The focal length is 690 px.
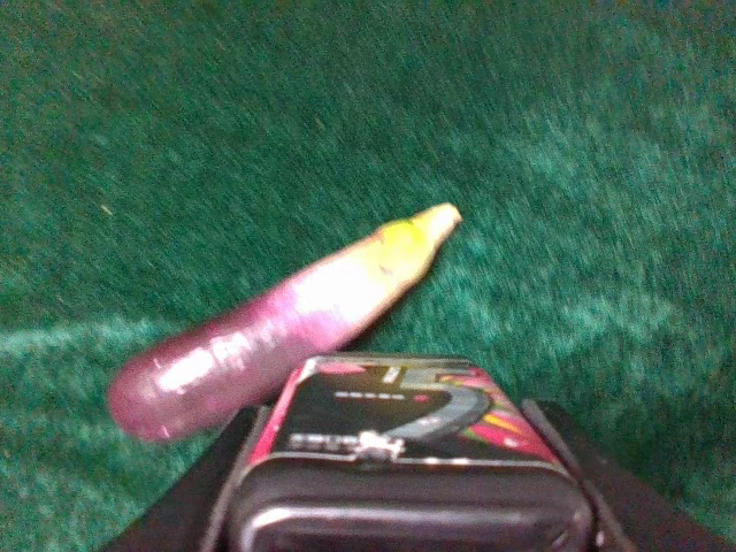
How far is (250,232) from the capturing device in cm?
31.3

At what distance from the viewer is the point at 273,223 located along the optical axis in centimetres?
31.3

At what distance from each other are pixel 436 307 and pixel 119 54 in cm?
17.8

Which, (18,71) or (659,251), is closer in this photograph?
(18,71)

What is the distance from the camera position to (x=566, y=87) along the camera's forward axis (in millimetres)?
318

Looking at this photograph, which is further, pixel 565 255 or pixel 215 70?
pixel 565 255

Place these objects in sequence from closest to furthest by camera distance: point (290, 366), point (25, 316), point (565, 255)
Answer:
point (290, 366)
point (25, 316)
point (565, 255)

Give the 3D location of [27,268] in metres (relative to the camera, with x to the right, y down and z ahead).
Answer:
(-0.148, -0.005, 0.305)

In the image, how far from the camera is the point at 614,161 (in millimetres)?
326

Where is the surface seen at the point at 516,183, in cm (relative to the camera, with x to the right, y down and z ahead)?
(7.0, -4.5, 32.2)

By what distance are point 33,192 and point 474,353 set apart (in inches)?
8.29

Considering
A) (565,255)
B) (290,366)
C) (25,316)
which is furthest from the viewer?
(565,255)

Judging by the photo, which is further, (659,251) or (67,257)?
(659,251)

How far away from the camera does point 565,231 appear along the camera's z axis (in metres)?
0.33

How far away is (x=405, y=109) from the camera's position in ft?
1.02

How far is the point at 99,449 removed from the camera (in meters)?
0.32

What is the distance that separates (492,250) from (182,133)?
150 mm

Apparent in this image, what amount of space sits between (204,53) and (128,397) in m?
0.15

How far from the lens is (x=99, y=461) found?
0.32 m

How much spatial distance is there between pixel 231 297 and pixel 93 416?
0.273 feet

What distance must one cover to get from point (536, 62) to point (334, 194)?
0.11 meters

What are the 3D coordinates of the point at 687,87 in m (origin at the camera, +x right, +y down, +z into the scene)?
(0.149, -0.089, 0.324)

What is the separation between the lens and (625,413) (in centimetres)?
34.6
